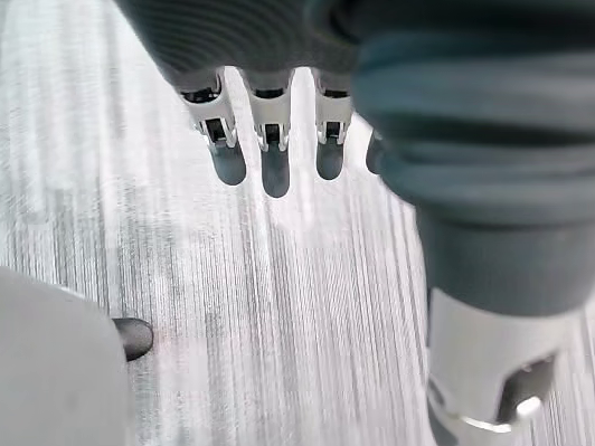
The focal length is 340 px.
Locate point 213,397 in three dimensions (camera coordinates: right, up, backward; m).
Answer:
(-0.138, -0.284, -0.534)

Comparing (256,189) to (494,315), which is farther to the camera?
(256,189)

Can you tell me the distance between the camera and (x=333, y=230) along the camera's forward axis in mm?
674

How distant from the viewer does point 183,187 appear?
56.9 centimetres

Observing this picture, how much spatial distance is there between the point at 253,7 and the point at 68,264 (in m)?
0.546

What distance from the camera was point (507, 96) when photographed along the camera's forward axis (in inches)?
1.87

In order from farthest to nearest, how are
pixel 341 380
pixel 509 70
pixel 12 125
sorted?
pixel 341 380
pixel 12 125
pixel 509 70

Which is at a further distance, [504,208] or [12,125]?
[12,125]

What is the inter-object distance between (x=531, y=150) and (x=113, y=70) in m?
0.647

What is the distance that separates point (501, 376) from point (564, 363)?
3.612 feet

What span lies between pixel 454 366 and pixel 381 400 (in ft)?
2.228

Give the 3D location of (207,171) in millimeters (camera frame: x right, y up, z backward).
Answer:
(-157, 90, -589)

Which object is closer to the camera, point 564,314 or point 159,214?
point 564,314

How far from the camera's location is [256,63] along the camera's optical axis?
72 mm

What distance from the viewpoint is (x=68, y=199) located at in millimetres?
496

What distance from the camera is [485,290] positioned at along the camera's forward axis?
64mm

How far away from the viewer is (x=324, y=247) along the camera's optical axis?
2.172 feet

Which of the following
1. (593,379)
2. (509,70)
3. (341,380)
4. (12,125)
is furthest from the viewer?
(593,379)

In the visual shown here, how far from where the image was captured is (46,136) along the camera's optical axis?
499mm

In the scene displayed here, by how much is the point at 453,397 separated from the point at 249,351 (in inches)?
21.03

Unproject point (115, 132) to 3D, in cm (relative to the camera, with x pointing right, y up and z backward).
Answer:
(-29.0, 14.4, -53.9)

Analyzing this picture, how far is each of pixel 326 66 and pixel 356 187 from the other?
655 mm

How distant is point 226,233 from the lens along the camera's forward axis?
0.587 m
